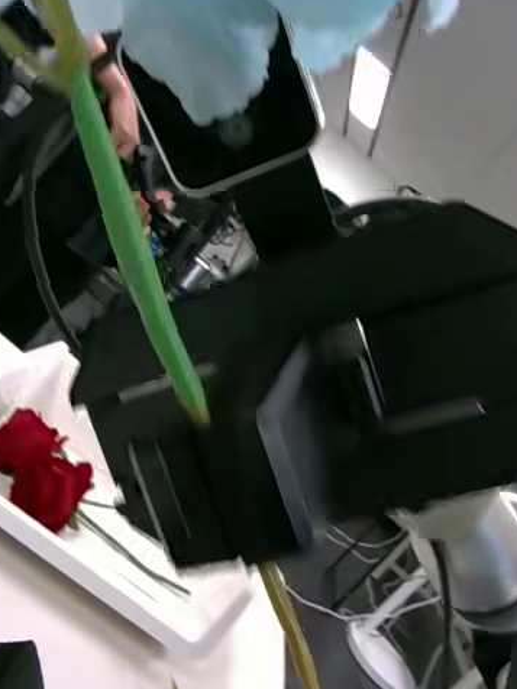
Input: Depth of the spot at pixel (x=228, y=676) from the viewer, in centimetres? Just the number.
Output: 62.9
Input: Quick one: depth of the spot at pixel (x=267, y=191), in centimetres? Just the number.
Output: 16.5
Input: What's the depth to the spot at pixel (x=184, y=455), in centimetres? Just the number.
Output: 8.2
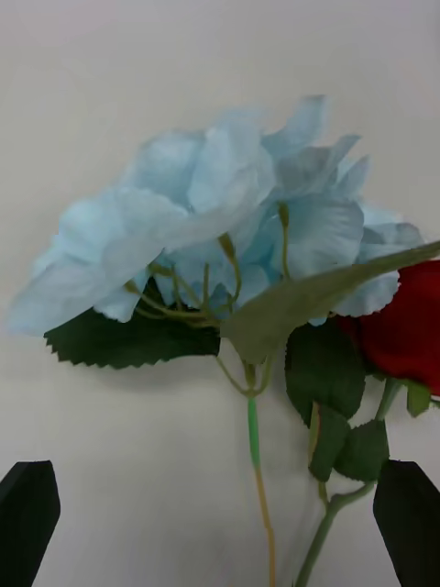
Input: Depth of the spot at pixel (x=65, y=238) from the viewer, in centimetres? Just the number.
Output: 11.9
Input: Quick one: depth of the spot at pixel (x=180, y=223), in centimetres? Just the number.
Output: 9.1
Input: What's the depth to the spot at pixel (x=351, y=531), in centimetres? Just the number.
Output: 21.9
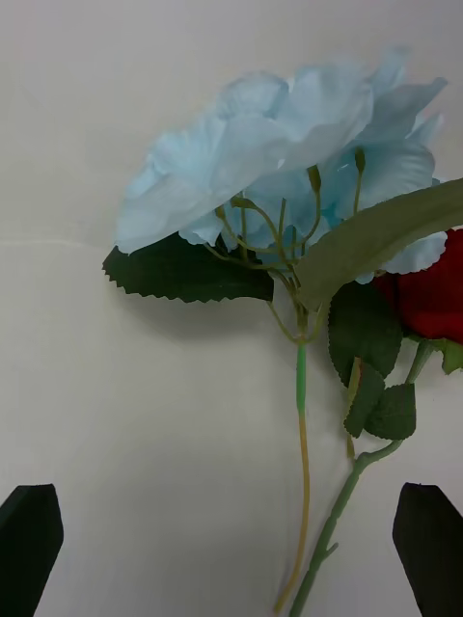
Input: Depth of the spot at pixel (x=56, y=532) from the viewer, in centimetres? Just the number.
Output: 10.3
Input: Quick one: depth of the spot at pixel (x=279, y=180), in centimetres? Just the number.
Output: 13.6
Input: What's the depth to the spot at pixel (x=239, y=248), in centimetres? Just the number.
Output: 17.3
